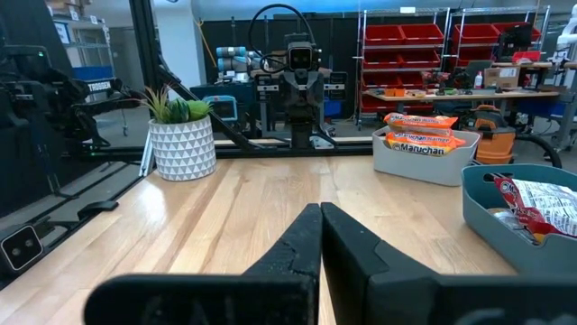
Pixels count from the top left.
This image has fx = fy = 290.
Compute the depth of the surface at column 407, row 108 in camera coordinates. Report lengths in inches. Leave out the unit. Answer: 120.4
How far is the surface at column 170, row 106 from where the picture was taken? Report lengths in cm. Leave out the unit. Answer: 59.4
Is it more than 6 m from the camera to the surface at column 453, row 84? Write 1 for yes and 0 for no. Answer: 0
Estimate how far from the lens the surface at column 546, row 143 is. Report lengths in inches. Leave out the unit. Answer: 109.6
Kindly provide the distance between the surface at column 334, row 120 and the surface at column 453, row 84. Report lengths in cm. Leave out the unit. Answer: 180.6
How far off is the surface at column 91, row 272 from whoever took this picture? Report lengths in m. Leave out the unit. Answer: 0.355
